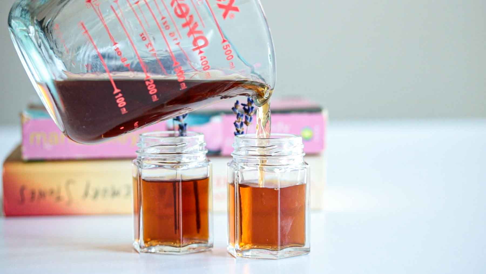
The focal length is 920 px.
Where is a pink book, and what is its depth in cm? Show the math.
Pixel: (199, 122)
Endpoints: (24, 141), (325, 119)
Apparent span = √((325 − 24)² + (141 − 119)²) = 302 px
True span ≈ 20.1 cm
Depth = focal length × true span / apparent span = 920 × 20.1 / 302 = 61.2 cm
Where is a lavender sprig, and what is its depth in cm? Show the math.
Pixel: (242, 115)
Endpoints: (238, 135), (247, 97)
Apparent span = √((247 − 238)² + (135 − 97)²) = 39 px
True span ≈ 2.2 cm
Depth = focal length × true span / apparent span = 920 × 2.2 / 39 = 51.9 cm
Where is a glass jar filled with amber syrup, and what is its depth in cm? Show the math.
Pixel: (268, 198)
Endpoints: (269, 258), (272, 134)
Apparent span = √((272 − 269)² + (258 − 134)²) = 124 px
True span ≈ 6.7 cm
Depth = focal length × true span / apparent span = 920 × 6.7 / 124 = 49.7 cm
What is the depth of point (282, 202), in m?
0.489
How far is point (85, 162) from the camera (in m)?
0.611
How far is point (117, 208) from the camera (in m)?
0.614
